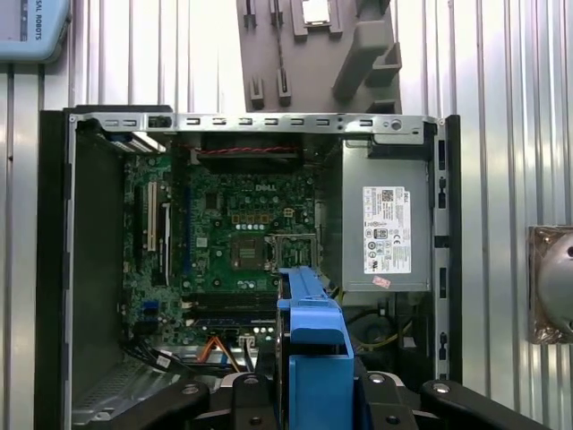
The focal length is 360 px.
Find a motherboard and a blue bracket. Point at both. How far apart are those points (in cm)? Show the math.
Motherboard: at (209, 236), depth ≈ 45.3 cm
Blue bracket: at (320, 380), depth ≈ 11.5 cm
Offset across the image ≈ 11.2 cm
Depth offset = 45.3 − 11.5 = 33.8 cm
Total distance = √(offset across the image² + depth offset²) = √(11.2² + 33.8²) = 35.6 cm
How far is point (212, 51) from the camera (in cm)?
47.9
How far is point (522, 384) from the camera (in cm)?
47.9
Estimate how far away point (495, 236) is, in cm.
48.2
